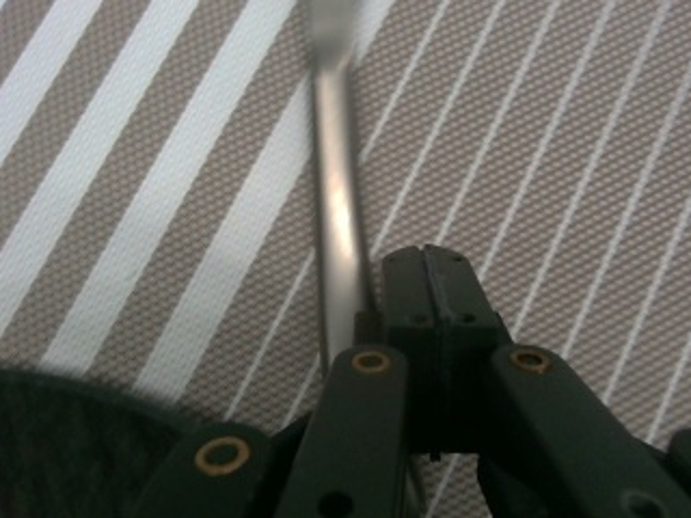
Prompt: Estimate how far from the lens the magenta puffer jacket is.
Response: I can't spot any magenta puffer jacket.

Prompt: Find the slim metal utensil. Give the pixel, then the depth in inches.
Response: (340, 206), 4.4 in

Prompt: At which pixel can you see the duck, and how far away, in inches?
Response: I can't spot any duck.

